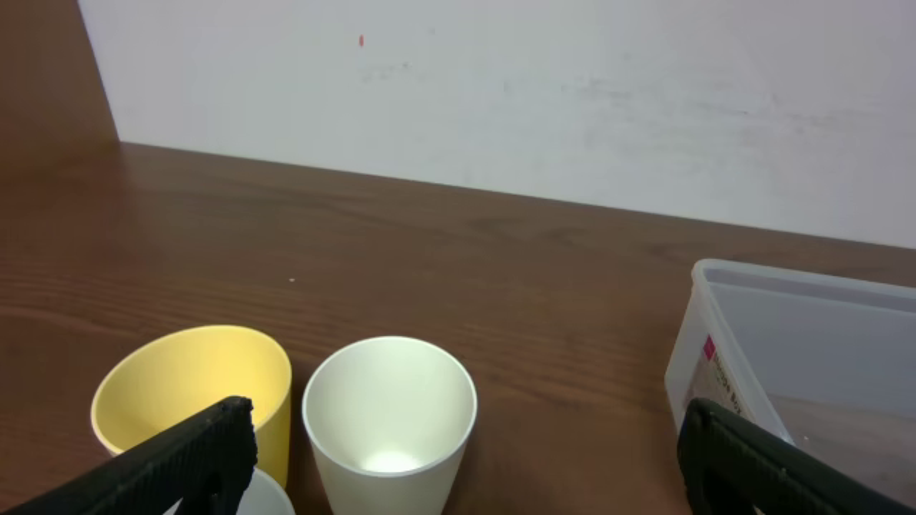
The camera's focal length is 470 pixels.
Query: Which direction should a lid resting on the yellow cup located at column 188, row 394 be shifted in the image to cover the white cup located at column 387, row 421 instead, right or left?
Result: right
Query: Would a gripper moving from the white cup located at column 387, row 421 to the yellow cup located at column 188, row 394 need to go rightward in the frame?
Result: no
